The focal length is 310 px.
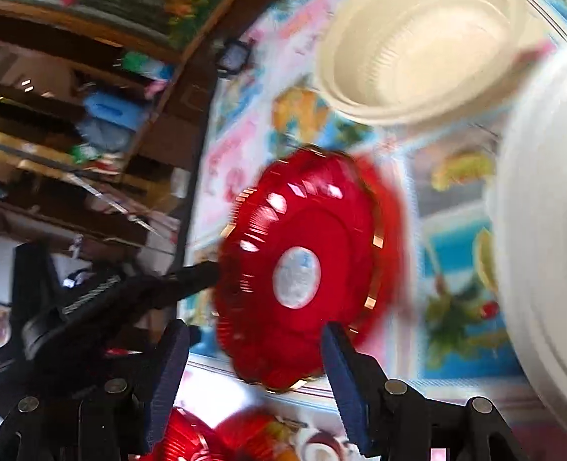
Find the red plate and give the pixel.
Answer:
(308, 237)

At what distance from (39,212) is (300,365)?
3.780m

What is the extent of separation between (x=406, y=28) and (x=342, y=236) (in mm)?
160

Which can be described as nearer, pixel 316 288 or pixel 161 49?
pixel 316 288

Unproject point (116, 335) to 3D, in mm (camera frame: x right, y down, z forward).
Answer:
(-85, 53, 135)

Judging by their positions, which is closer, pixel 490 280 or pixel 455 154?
pixel 490 280

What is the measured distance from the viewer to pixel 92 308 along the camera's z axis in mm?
122

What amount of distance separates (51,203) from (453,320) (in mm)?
3914

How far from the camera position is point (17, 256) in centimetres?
14.4

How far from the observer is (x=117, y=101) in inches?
52.20

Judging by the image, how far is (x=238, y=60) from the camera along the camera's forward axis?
0.412 meters

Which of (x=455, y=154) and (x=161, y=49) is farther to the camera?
(x=161, y=49)

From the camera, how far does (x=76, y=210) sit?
10.013 ft

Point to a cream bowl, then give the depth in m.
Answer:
(423, 36), 0.175 m

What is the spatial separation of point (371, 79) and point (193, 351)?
0.303 metres

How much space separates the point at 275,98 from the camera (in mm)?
316

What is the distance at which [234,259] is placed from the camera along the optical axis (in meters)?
0.237

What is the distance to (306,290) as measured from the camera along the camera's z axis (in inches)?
7.97

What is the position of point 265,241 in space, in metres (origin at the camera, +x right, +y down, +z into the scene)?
(-0.013, 0.008, 0.234)
